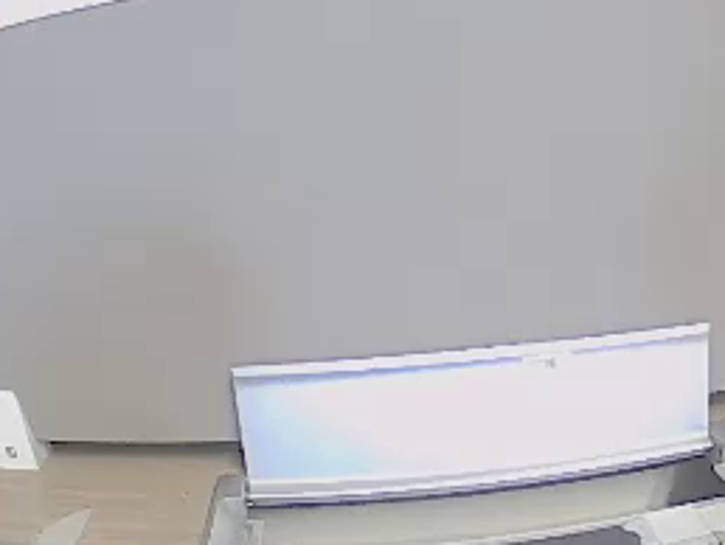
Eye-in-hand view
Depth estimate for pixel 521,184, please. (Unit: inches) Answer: 19.4
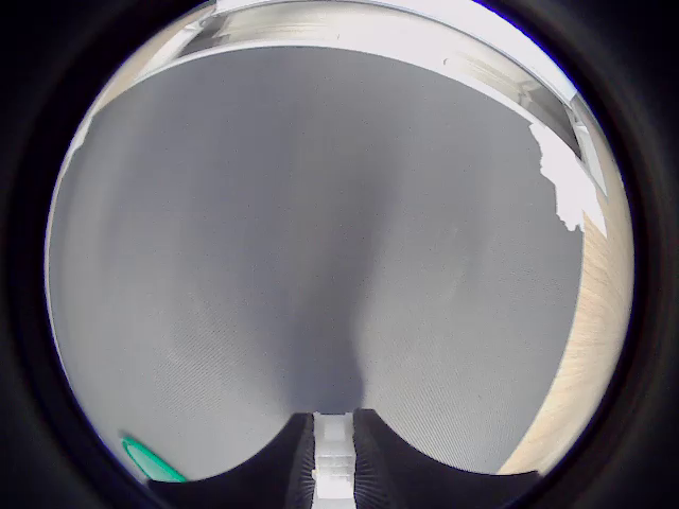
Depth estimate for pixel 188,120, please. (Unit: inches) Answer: 3.2
